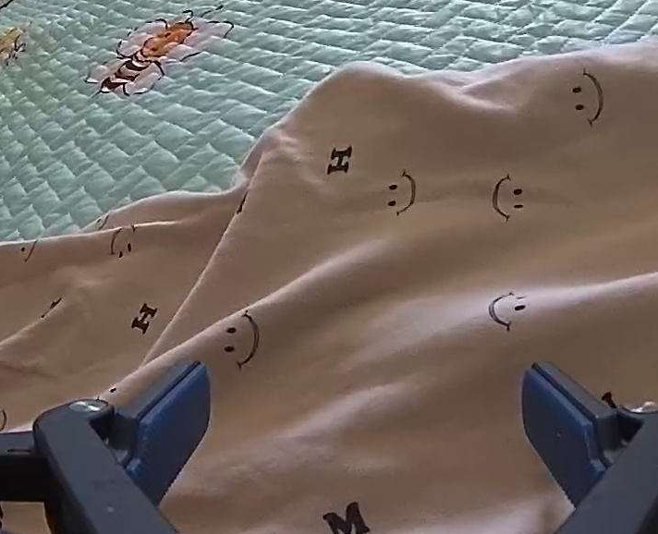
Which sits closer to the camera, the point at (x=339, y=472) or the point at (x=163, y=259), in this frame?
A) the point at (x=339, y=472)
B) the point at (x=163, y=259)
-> A)
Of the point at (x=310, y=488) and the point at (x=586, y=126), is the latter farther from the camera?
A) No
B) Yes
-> B)
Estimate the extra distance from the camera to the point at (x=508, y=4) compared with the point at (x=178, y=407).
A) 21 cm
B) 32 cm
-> A)
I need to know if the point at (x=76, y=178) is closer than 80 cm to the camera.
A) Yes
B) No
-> A)
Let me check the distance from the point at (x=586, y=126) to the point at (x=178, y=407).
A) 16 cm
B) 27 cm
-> A)
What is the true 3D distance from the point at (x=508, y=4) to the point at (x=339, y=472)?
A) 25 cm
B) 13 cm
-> A)
